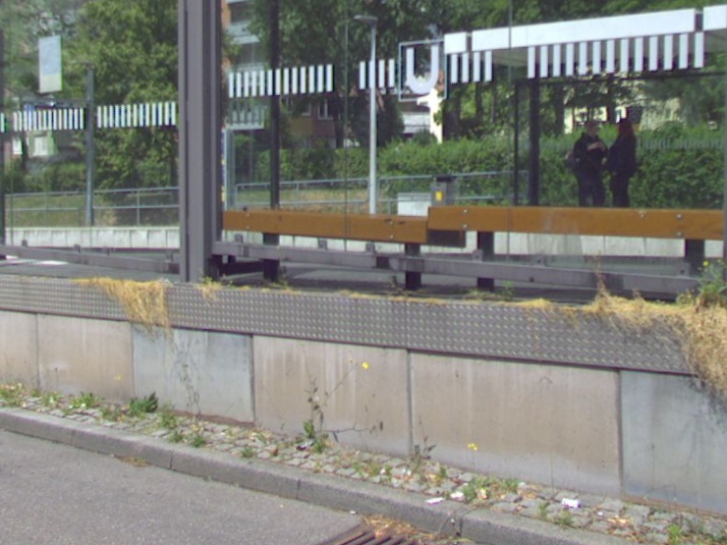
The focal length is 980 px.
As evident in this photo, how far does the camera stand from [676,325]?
4380mm

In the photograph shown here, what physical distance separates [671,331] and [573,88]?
3514 centimetres

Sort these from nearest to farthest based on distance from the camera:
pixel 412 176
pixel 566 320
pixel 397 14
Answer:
1. pixel 566 320
2. pixel 412 176
3. pixel 397 14

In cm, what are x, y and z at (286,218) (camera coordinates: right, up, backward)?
(-49, 33, -613)

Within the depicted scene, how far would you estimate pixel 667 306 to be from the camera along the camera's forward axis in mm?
4466

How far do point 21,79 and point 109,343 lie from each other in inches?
1788

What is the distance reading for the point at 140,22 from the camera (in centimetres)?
3529

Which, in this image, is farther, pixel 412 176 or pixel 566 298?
pixel 412 176

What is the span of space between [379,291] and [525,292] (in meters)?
0.87

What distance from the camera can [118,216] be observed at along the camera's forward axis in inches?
1528

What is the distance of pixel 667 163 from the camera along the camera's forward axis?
2519cm

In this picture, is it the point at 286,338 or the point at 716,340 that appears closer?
the point at 716,340

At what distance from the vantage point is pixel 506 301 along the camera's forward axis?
496 centimetres

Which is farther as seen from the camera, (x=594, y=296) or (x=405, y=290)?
(x=405, y=290)

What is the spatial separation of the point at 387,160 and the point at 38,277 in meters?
29.4

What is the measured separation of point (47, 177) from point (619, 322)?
4837 cm

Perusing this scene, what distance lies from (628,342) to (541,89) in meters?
35.9

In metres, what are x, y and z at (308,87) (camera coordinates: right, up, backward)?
(-0.33, 1.08, -5.80)

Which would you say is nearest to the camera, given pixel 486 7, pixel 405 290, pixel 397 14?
pixel 405 290

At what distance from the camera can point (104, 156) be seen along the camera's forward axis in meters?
35.0

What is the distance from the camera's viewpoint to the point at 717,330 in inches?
169

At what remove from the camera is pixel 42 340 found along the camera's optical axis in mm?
7453

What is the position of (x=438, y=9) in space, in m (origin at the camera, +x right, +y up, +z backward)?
(2.53, 8.73, -33.02)
